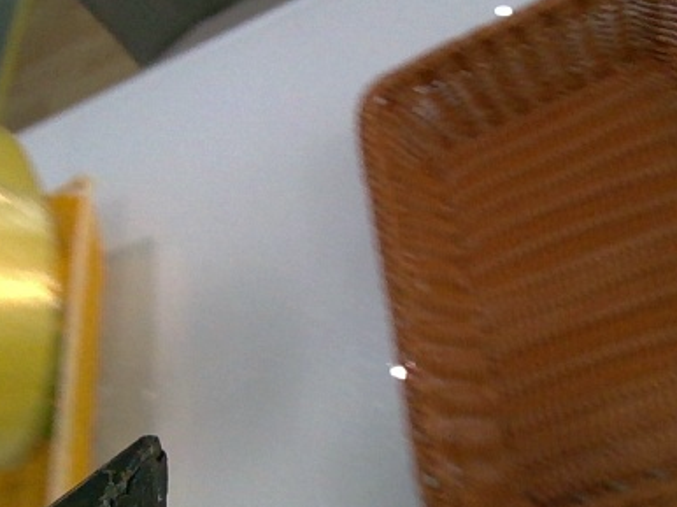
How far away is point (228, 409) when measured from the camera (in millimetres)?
501

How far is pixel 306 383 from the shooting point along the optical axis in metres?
0.48

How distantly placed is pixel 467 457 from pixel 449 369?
2.05 inches

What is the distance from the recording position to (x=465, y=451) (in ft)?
1.17

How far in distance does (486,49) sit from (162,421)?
1.164 feet

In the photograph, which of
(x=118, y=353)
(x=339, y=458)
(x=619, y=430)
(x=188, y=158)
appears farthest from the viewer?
(x=188, y=158)

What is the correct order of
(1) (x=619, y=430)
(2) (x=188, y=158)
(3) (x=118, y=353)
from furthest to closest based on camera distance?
(2) (x=188, y=158) → (3) (x=118, y=353) → (1) (x=619, y=430)

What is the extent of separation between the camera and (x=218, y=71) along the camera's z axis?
74.3cm

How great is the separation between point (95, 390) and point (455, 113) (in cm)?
35.4

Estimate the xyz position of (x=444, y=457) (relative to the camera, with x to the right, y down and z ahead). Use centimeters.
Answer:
(5.3, 10.2, 34.0)

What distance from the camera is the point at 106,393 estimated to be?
1.845 feet

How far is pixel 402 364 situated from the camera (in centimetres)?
36.7

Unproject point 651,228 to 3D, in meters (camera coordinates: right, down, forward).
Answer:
(0.190, -0.015, 0.411)

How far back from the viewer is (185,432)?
1.667ft

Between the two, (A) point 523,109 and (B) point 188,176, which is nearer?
(A) point 523,109

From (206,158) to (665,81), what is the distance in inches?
15.82

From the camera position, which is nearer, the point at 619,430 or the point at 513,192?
the point at 619,430

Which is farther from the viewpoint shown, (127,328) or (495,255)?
(127,328)

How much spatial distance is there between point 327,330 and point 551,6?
0.874 ft

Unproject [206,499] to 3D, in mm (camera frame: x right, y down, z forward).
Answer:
(-89, 166, 469)

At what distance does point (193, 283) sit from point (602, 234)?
32.8 centimetres

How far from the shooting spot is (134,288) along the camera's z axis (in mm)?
617

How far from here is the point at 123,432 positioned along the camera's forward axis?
53.3 centimetres
